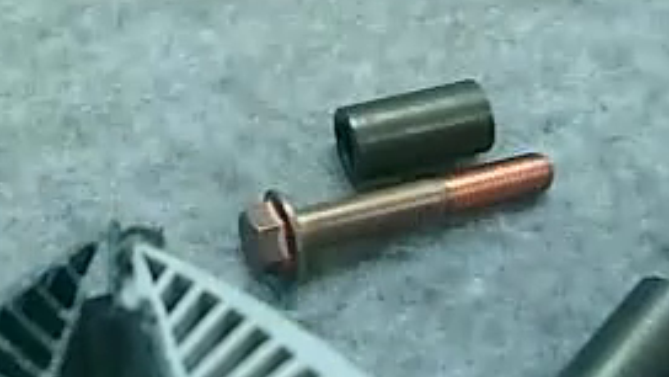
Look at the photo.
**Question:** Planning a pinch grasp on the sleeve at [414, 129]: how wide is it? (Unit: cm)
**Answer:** ~2.0 cm

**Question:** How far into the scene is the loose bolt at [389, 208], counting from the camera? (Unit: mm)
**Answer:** ~250 mm

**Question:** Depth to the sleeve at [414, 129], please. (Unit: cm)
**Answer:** ~25.6 cm

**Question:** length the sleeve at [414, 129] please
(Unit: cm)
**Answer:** ~3.7 cm

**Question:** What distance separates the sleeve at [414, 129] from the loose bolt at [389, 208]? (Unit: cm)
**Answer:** ~2.0 cm

